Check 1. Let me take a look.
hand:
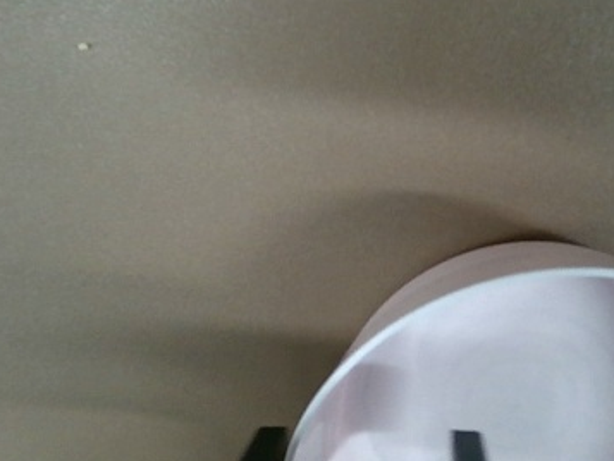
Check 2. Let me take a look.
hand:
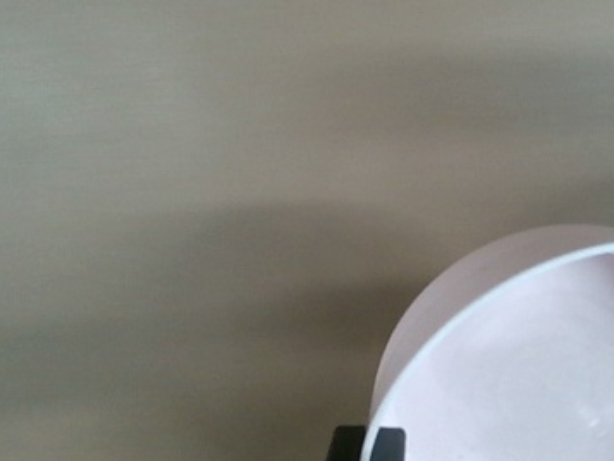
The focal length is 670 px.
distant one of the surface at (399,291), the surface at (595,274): The surface at (399,291).
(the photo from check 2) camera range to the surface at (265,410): 28.4 centimetres.
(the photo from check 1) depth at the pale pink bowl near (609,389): 17.0 centimetres.
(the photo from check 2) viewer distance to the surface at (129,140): 26.2 centimetres.
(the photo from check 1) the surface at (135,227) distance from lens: 17.6 centimetres.
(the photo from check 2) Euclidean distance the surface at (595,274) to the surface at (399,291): 11.0 centimetres.
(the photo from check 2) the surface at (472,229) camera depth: 27.1 centimetres.
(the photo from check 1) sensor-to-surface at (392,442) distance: 18.2 centimetres.
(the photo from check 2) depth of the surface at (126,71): 25.7 centimetres.
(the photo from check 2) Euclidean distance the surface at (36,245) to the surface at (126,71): 7.4 centimetres.
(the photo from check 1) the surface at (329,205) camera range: 16.8 centimetres.
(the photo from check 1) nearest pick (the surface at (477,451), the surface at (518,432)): The surface at (477,451).
